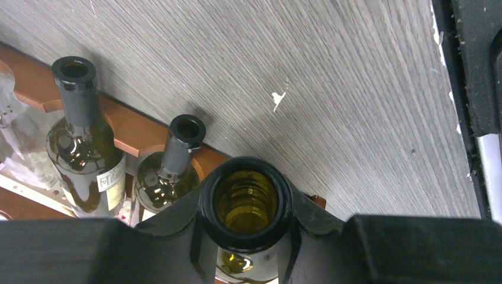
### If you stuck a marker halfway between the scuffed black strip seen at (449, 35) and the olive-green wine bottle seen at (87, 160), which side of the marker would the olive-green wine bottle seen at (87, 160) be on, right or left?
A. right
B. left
B

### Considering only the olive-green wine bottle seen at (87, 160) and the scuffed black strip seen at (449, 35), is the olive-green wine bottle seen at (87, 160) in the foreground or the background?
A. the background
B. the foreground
A

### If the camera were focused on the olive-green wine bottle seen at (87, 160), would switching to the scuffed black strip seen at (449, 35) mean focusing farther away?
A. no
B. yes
A

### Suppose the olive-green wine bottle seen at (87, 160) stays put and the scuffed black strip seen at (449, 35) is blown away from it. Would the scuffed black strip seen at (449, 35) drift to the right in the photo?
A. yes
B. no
A

